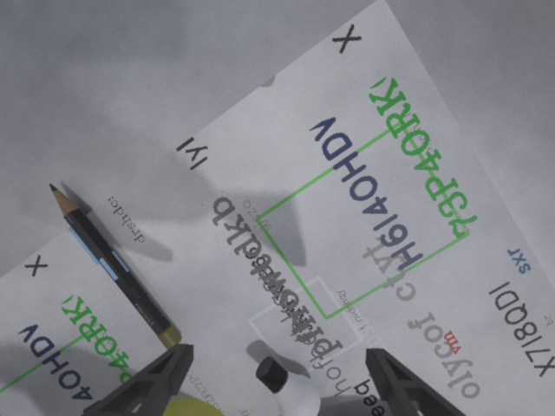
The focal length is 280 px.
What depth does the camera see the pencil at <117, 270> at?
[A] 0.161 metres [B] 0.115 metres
A
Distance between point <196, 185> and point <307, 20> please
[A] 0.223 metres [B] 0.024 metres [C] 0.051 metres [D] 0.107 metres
D
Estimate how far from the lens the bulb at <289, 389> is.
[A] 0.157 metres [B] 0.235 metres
A
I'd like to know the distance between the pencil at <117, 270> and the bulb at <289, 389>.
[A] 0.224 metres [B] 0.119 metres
B
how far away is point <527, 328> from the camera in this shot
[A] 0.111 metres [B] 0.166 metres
B
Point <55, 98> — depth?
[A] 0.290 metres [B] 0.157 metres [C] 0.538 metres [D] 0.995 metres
B
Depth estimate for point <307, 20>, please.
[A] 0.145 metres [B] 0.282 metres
A
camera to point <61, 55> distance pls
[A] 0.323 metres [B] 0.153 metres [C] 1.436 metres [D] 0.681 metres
B
